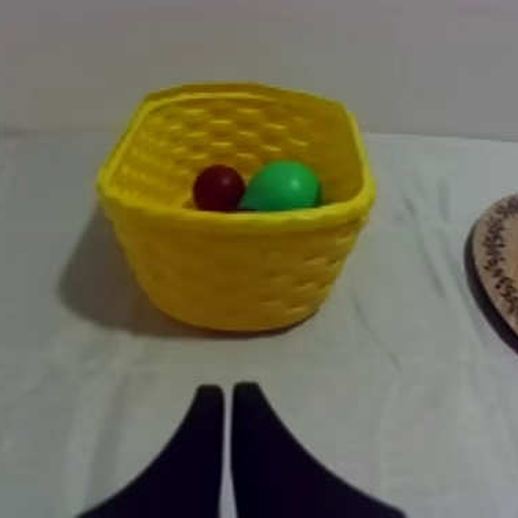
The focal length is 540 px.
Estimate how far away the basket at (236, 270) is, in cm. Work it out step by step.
Real size ≈ 16.8 cm
Edge pixels: (104, 208), (369, 208)
Apparent size = 369 - 104 = 265 px
Depth = focal length · real size / apparent size = 540 · 16.8 / 265 = 34.2 cm
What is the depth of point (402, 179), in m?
0.558
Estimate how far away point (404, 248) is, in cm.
45.8
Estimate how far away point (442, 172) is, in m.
0.574
